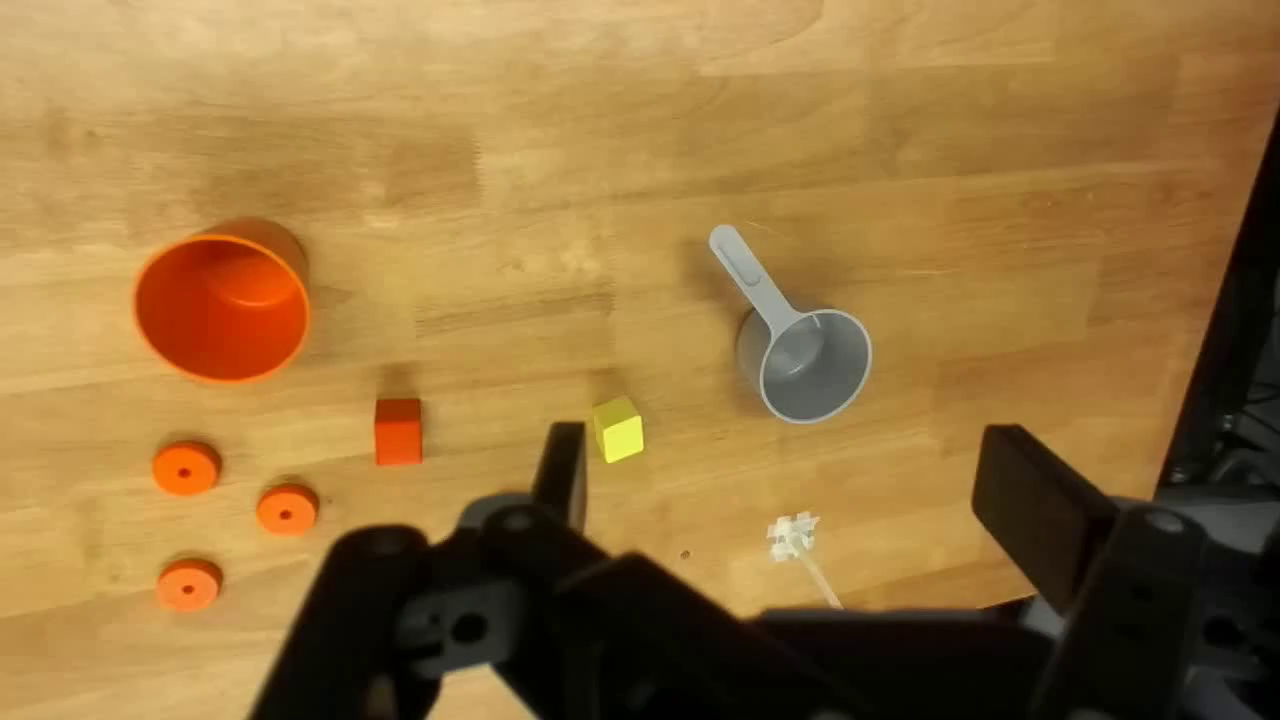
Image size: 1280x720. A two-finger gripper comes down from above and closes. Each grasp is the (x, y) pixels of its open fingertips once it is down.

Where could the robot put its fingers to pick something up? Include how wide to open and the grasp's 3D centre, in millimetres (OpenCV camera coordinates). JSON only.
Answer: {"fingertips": [[141, 247], [317, 338]], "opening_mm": 90, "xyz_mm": [-211, -35, 379]}

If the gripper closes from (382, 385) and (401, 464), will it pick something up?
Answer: Yes

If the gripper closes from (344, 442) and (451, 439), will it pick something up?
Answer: Yes

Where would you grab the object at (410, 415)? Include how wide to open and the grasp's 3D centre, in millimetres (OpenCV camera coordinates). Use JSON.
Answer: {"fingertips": [[359, 425], [437, 423]], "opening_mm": 49, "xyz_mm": [-162, 40, 488]}

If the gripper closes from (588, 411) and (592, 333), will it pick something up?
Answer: No

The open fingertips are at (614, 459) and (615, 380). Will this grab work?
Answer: Yes

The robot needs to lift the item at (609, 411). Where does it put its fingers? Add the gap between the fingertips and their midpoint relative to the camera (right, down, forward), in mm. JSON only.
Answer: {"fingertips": [[580, 432], [645, 409]], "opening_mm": 51, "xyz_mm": [-22, 42, 533]}

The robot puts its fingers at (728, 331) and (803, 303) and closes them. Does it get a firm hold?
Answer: Yes

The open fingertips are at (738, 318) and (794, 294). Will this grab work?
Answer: Yes

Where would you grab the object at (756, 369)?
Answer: [[736, 321], [798, 301]]

